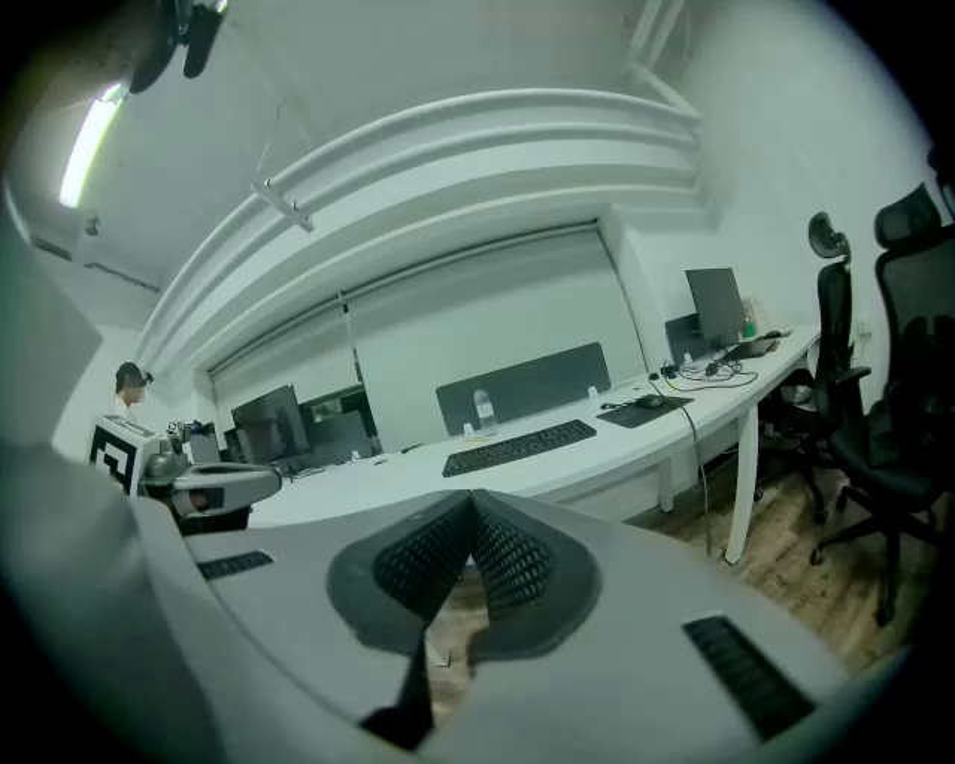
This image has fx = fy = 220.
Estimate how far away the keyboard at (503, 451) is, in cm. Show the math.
Actual size ~ 44.0 cm
Opposite edges: (444, 468), (592, 427)
Apparent size = sqrt((592 - 444)**2 + (468 - 427)**2) = 154 px
Depth = focal length * actual size / apparent size = 220 * 44.0 / 154 = 62.9 cm
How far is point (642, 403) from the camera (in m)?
0.632
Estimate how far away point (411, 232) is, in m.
1.107
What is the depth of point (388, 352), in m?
1.325
